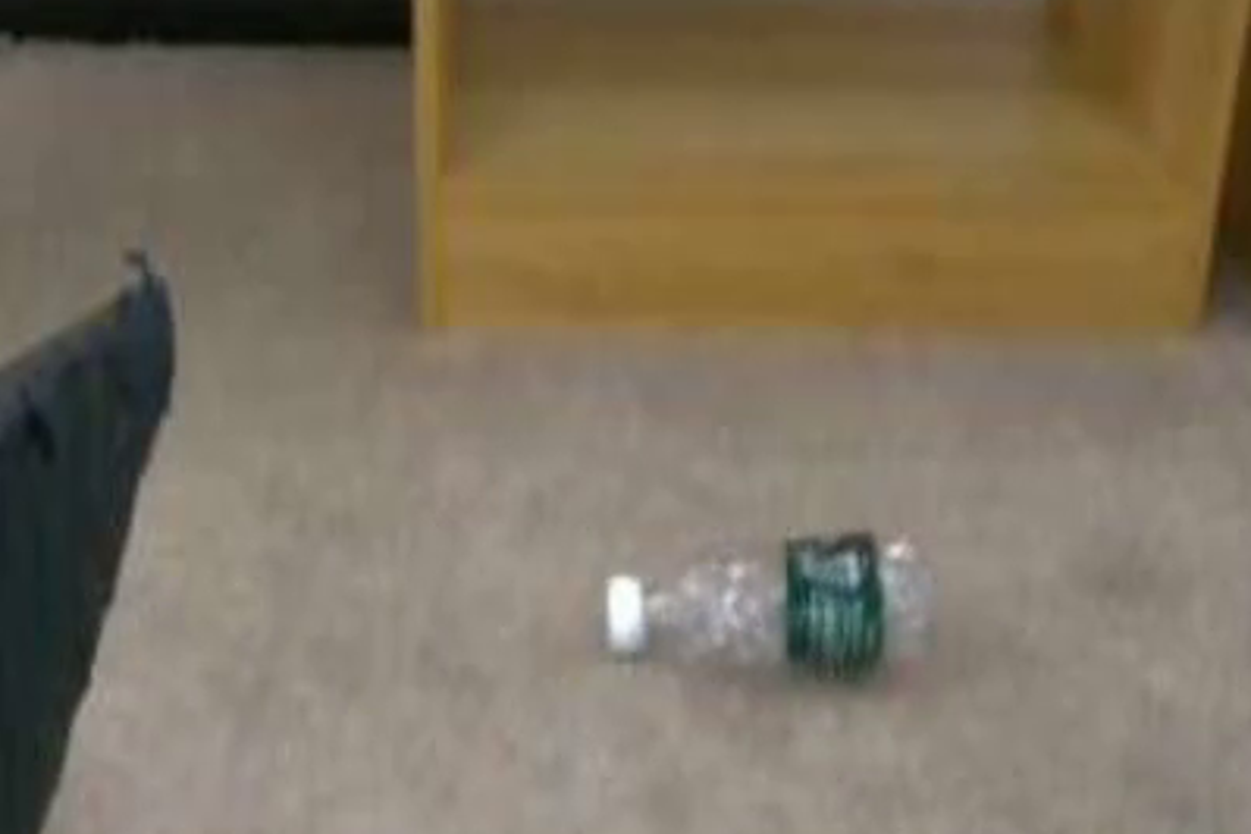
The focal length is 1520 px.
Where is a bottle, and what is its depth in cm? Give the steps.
Position in the image: (775, 606)
Opposite edges: (603, 605), (929, 605)
Size in pixels = 929 - 603 = 326 px
True size ≈ 17.5 cm
Depth = focal length × true size / size in pixels = 1520 × 17.5 / 326 = 81.6 cm
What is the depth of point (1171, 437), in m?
1.019
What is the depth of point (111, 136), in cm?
132.9
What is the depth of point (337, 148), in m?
1.323
